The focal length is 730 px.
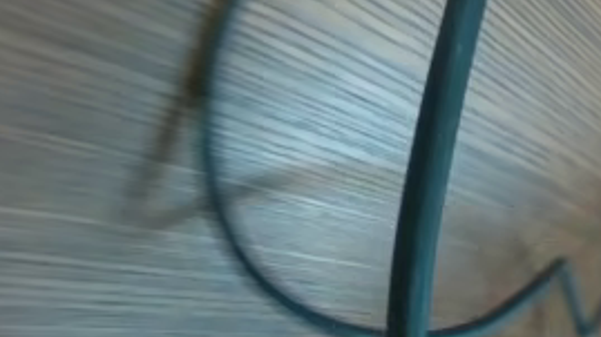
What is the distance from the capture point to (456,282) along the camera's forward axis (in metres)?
0.248

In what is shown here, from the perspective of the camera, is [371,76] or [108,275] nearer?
[108,275]

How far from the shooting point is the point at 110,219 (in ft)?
0.516

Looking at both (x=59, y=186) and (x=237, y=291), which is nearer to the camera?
(x=59, y=186)

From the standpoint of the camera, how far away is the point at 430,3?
19.3 cm

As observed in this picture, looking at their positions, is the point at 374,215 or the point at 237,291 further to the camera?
the point at 374,215

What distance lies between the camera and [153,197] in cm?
16.2

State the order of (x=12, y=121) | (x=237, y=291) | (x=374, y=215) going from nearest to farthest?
(x=12, y=121)
(x=237, y=291)
(x=374, y=215)

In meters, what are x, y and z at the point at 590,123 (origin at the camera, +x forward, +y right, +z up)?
(0.269, 0.113, 0.017)

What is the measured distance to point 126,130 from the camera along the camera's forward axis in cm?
15.2

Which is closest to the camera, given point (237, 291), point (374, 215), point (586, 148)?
point (237, 291)

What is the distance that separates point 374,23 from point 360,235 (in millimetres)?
61

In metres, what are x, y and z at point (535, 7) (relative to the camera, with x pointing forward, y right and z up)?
(0.222, 0.074, 0.051)

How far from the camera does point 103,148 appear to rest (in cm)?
15.1

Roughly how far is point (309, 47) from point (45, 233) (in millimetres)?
70

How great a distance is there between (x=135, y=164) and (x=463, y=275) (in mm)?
135

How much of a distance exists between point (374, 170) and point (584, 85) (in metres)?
0.105

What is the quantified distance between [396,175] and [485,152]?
1.62 inches

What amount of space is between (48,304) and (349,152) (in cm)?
8.1

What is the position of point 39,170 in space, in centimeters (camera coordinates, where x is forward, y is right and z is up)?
(14.5, -4.8, -0.1)

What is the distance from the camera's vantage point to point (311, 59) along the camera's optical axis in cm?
17.5

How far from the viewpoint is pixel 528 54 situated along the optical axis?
0.229 meters

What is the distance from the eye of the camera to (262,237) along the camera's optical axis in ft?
0.606
